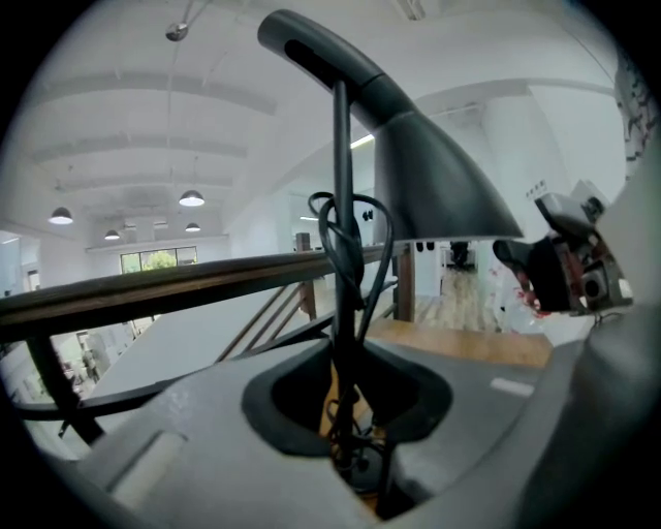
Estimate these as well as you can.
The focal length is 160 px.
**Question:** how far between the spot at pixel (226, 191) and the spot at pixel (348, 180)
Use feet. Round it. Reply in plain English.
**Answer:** About 20 ft, straight-line.

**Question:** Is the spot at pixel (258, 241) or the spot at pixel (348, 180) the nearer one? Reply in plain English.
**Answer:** The spot at pixel (348, 180) is closest.

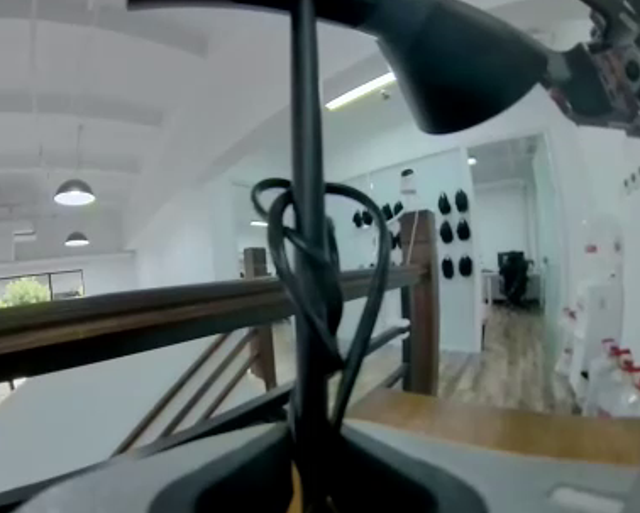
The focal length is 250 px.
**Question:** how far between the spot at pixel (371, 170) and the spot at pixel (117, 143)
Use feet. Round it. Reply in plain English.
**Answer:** About 13 ft, straight-line.

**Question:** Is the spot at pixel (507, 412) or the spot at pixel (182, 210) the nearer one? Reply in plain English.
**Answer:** The spot at pixel (507, 412) is closest.

